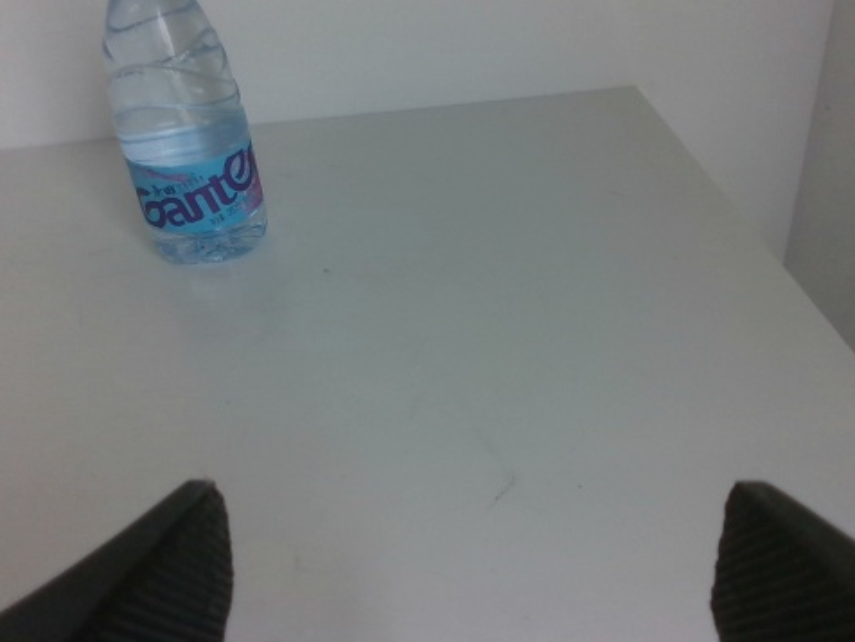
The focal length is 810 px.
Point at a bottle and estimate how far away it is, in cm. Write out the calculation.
Position in the image: (175, 99)
Edges: (120, 139), (243, 108)
Span in the image = sqrt((243 - 120)**2 + (139 - 108)**2) = 127 px
True span ~ 6.6 cm
Distance from the camera = focal length * true span / span in the image = 810 * 6.6 / 127 = 42.1 cm
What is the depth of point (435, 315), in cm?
40.7
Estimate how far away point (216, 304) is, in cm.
42.9
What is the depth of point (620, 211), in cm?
48.8
